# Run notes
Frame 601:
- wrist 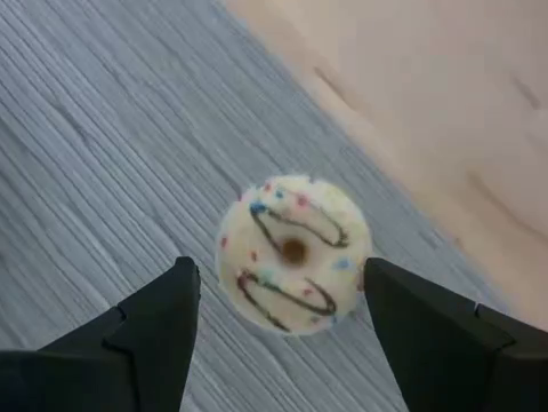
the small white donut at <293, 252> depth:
11.3 centimetres.
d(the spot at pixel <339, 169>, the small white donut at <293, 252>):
3.7 centimetres.
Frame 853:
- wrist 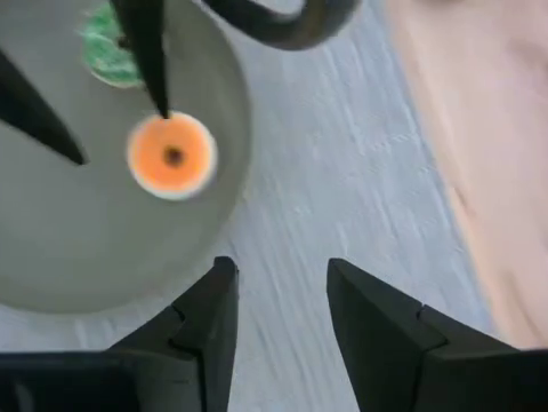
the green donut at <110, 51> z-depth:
20.0 centimetres.
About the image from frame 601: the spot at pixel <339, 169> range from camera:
13.2 centimetres.
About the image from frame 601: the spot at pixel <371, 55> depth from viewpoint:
13.3 centimetres.
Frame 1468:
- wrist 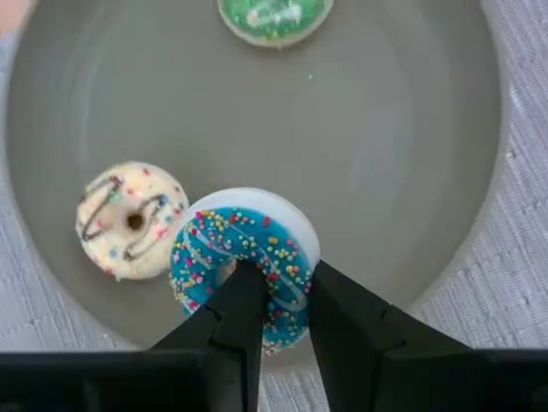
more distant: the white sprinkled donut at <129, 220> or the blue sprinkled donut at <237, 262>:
The white sprinkled donut.
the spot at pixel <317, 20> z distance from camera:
14.5 centimetres.
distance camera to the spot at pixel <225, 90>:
16.3 centimetres.
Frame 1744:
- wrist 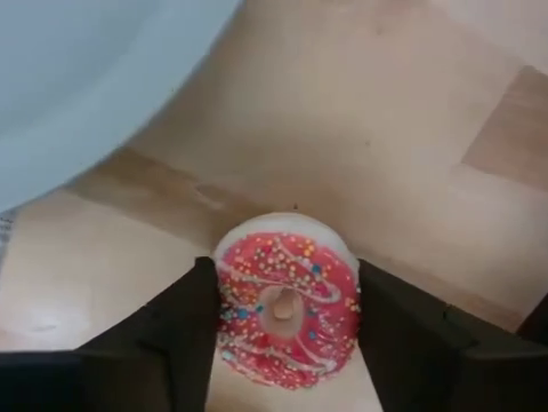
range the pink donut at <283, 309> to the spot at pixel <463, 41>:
8.9 centimetres.
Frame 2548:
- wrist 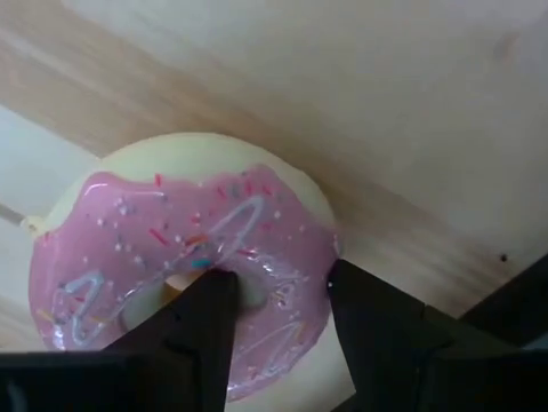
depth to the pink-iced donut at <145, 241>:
8.5 centimetres.
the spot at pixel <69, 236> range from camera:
8.7 centimetres.
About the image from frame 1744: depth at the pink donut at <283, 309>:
9.9 centimetres.
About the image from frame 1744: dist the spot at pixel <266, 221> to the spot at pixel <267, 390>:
8.5 centimetres.
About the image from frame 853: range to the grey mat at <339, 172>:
23.4 centimetres.
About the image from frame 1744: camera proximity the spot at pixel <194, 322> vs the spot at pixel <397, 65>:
The spot at pixel <194, 322>.
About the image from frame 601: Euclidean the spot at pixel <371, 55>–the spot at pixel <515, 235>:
8.0 centimetres.
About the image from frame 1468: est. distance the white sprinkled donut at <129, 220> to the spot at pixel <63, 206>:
3.3 centimetres.
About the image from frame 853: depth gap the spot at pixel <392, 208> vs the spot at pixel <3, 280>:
4.9 centimetres.
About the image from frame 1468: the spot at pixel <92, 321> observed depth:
14.4 centimetres.
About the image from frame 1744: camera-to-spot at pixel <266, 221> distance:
9.6 centimetres.
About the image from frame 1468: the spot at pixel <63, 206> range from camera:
15.6 centimetres.
